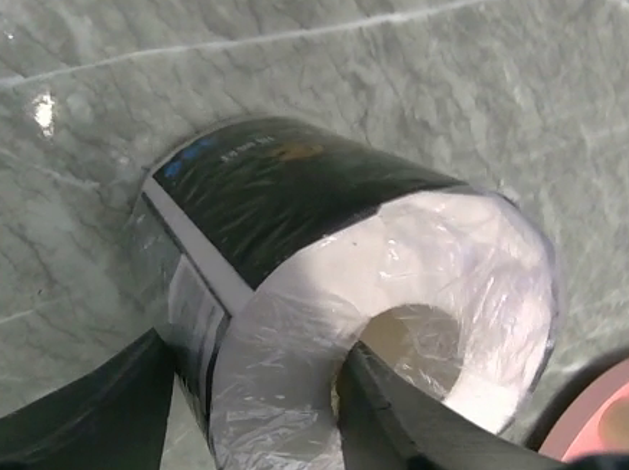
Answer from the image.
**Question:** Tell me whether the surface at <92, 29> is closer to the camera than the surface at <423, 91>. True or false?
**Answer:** True.

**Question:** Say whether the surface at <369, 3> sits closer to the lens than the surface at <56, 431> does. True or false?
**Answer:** False.

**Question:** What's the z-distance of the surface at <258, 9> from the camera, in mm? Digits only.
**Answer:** 209

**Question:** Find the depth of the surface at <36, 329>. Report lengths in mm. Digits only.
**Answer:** 194

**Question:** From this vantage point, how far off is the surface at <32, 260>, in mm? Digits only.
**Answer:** 189

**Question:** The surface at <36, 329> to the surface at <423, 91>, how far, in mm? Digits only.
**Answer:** 186

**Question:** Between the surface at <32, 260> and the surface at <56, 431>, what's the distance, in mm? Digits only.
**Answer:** 130

